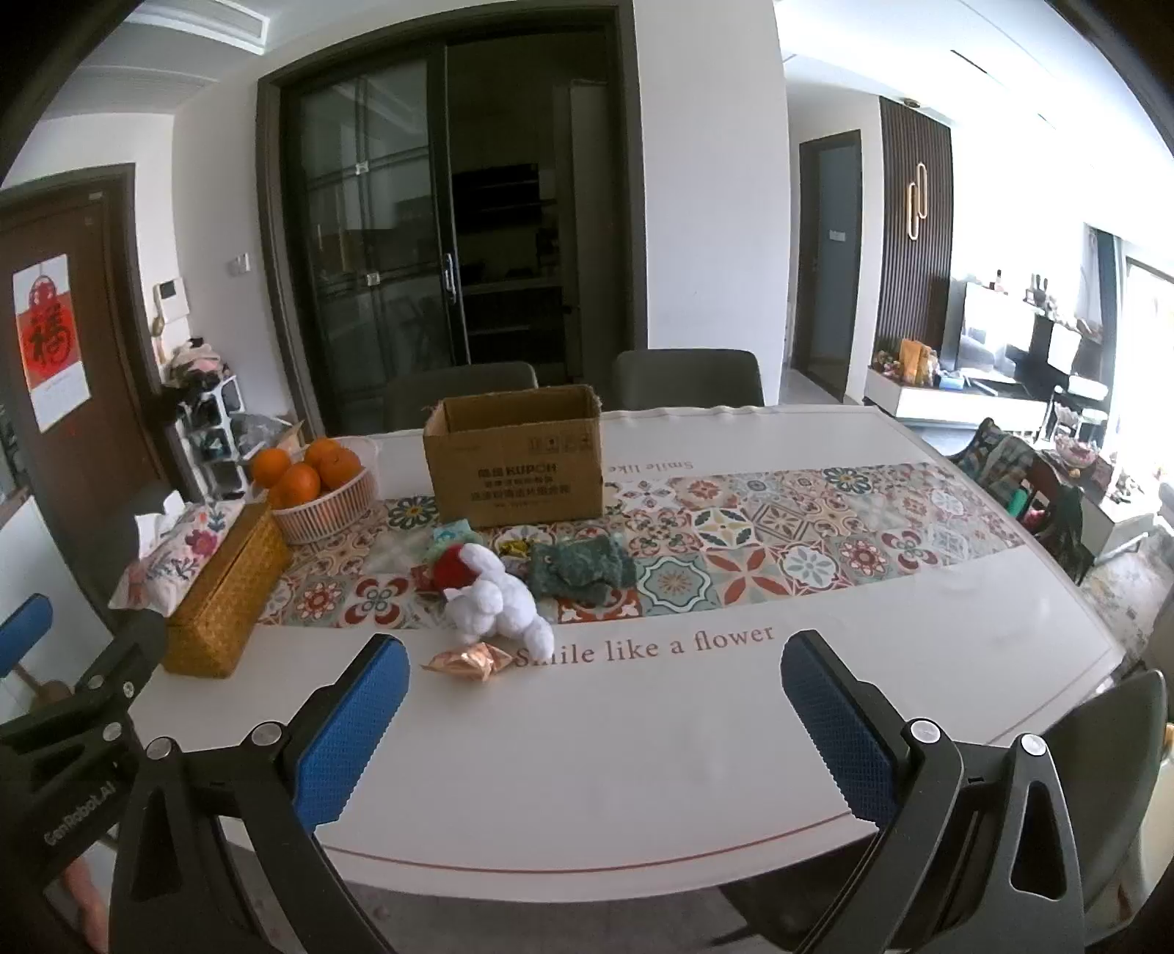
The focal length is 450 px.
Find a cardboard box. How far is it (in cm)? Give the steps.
Pixel: (515, 455)
Edges: (429, 466), (600, 449)
Size in pixels = √((600 − 429)² + (466 − 449)²) = 172 px
Actual size ≈ 22.6 cm
Depth = focal length × actual size ÷ size in pixels = 450 × 22.6 ÷ 172 = 59.1 cm
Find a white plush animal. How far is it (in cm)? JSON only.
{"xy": [499, 604], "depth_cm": 42.9}
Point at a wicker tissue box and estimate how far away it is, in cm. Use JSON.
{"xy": [218, 614], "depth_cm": 39.3}
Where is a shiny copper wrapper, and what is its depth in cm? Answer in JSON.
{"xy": [475, 664], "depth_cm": 39.0}
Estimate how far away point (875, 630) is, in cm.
43.6
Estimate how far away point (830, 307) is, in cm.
309.0
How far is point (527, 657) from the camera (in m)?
0.446
